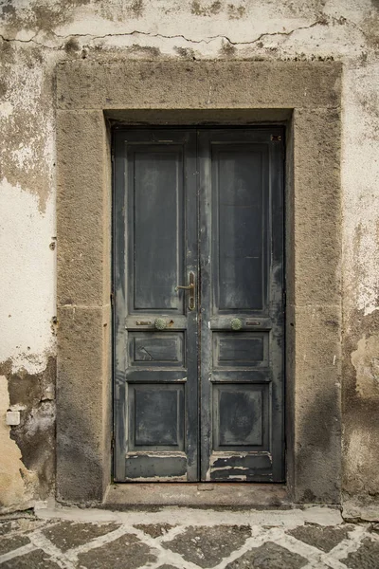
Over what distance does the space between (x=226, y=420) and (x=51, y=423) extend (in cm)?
115

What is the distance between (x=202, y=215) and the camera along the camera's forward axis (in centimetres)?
337

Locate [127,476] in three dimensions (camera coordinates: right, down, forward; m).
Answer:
(-0.42, 1.30, 3.41)

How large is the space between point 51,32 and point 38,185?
3.17ft

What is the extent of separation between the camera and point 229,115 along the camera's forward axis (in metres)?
3.24

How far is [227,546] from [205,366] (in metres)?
1.09

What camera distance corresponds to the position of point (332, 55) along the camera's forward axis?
315cm

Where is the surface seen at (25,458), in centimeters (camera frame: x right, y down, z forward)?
(-104, 111, 321)

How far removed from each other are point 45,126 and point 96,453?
2.08 meters

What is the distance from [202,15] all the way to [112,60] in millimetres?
629

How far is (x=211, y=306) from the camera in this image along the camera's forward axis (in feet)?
11.1

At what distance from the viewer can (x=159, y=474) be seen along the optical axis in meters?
3.41

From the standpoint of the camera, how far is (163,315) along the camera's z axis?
11.2 feet

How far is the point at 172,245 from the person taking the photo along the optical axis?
3.40m

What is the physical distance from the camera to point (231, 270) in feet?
11.1

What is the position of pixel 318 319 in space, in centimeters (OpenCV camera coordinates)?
(81, 22, 315)

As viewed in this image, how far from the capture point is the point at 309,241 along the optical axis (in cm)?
315

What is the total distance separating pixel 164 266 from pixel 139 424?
109 centimetres
